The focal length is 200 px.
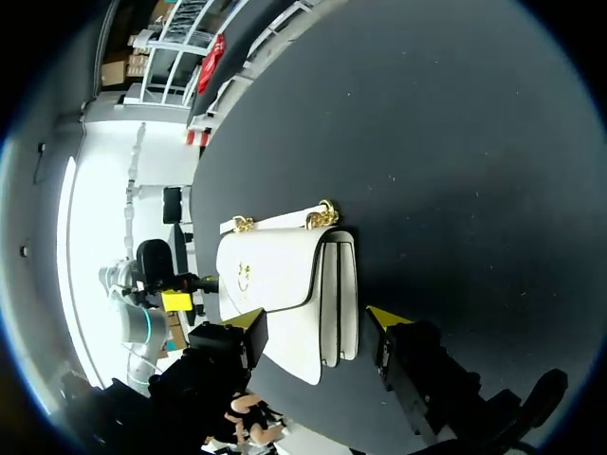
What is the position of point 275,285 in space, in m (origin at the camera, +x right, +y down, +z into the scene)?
(-0.032, 0.041, 0.157)

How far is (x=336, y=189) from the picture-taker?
186 millimetres

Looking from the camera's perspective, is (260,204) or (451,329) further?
(260,204)

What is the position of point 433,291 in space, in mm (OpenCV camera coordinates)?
(88, 41, 125)

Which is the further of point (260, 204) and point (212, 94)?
point (212, 94)

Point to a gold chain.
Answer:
(322, 216)

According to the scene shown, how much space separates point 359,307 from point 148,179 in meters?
3.387

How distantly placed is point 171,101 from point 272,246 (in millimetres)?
3976

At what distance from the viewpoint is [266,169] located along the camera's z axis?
0.267m

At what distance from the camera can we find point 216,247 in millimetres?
429

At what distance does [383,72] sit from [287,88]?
0.154 meters

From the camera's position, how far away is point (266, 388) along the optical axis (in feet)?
1.057

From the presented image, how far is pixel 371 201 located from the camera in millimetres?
161

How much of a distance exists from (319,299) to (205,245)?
482mm

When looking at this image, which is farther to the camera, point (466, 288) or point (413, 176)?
point (413, 176)

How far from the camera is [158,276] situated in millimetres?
265

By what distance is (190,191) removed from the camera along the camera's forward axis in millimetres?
1506

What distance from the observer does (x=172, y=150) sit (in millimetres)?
2499
